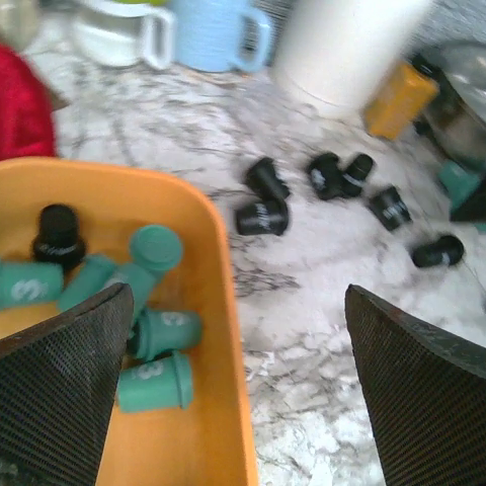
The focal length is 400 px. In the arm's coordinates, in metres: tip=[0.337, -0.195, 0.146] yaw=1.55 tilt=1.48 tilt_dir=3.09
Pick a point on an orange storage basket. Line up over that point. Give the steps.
Orange storage basket: pixel (197, 446)
Spot straight below the gripper: (170, 372)
Offset right in the picture ~ 0.026 m
Offset up in the picture ~ -0.034 m
Picture right, in the arm's axes = (cos(yaw), sin(yaw)) = (cos(1.55), sin(1.55)) = (0.021, 1.000)
Picture up, in the arm's axes = (-sin(yaw), cos(yaw)) = (-1.000, 0.021)
Move = offset right * picture right + offset up * picture up = 0.026 * (0.021, 1.000) + (-0.034) * (-1.000, 0.021) = (0.035, 0.025) m
New position = tip + move = (0.337, -0.195) + (0.035, 0.025) = (0.372, -0.170) m
Length of the move = sqrt(0.035**2 + 0.025**2) = 0.043 m
Lined up already (within 0.02 m)? 0.043 >= 0.02, so no
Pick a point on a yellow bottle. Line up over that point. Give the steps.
Yellow bottle: pixel (409, 90)
Spot straight below the gripper: (170, 372)
Offset right in the picture ~ 0.228 m
Offset up in the picture ~ 0.326 m
Picture right, in the arm's axes = (cos(yaw), sin(yaw)) = (cos(1.55), sin(1.55)) = (0.021, 1.000)
Picture up, in the arm's axes = (-sin(yaw), cos(yaw)) = (-1.000, 0.021)
Move = offset right * picture right + offset up * picture up = 0.228 * (0.021, 1.000) + 0.326 * (-1.000, 0.021) = (-0.321, 0.235) m
New position = tip + move = (0.337, -0.195) + (-0.321, 0.235) = (0.016, 0.040) m
Length of the move = sqrt((-0.321)**2 + 0.235**2) = 0.398 m
Lined up already (within 0.02 m)? 0.398 >= 0.02, so no
